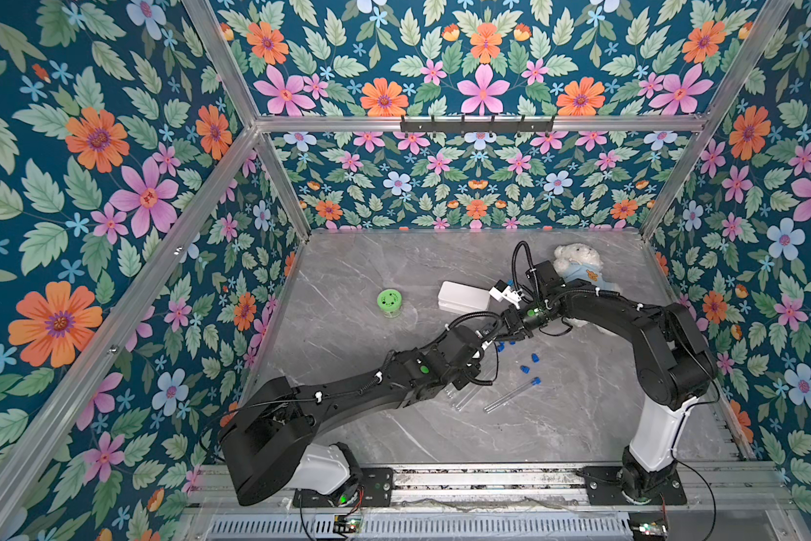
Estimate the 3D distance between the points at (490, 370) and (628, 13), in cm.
86.5
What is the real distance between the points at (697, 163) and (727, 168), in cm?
12.6
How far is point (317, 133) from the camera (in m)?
0.98
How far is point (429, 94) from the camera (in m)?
0.91
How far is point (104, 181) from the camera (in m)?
0.57
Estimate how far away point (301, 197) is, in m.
1.16
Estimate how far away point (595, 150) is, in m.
1.03
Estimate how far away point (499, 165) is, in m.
1.07
